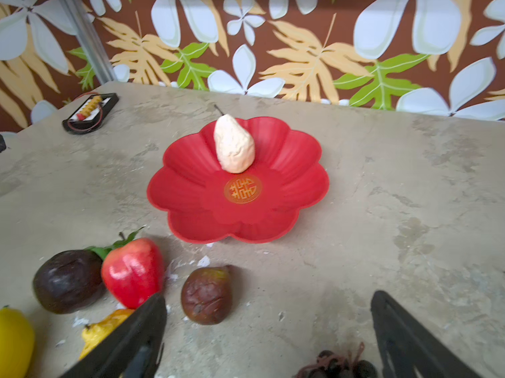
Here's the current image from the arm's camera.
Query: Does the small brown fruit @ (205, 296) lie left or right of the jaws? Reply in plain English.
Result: In this image, the small brown fruit @ (205, 296) sits on the gripper's left.
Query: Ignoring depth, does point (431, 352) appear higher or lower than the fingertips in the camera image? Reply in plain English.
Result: Point (431, 352) is lower in the camera image.
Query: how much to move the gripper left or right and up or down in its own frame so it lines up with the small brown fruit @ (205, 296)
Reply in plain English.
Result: To center the small brown fruit @ (205, 296) on the tool axis, the gripper moves 5.6 cm left and 10.5 cm down.
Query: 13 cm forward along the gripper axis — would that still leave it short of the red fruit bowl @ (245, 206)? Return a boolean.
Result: True
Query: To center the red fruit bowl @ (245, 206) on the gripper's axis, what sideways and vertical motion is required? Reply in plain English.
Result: The sideways and vertical offset from the gripper's axis to the red fruit bowl @ (245, 206) is 2.8 cm left and 10.2 cm down.
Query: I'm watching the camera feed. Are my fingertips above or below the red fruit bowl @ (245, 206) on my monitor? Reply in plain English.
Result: In the photo, the fingertips are below the red fruit bowl @ (245, 206).
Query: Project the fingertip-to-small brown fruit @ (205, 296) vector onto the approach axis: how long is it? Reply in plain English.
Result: The remaining forward travel before the fingers are even with the small brown fruit @ (205, 296) is 8.3 cm.
